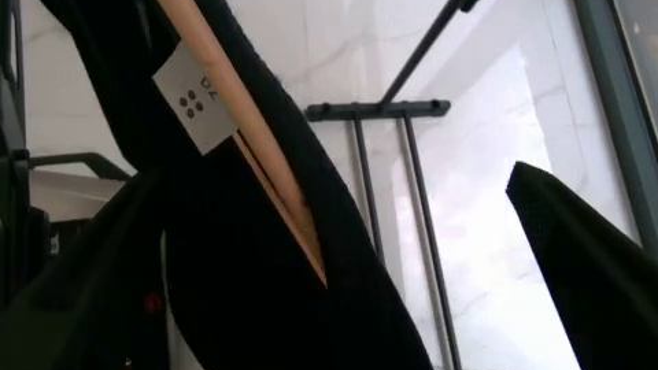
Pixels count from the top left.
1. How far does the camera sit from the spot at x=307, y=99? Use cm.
117.9
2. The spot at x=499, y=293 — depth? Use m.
1.106
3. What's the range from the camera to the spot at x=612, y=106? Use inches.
50.5
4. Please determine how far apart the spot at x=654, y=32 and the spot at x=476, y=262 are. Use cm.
78.5
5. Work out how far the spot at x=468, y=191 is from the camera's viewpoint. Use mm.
1171
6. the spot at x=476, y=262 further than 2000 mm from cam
no
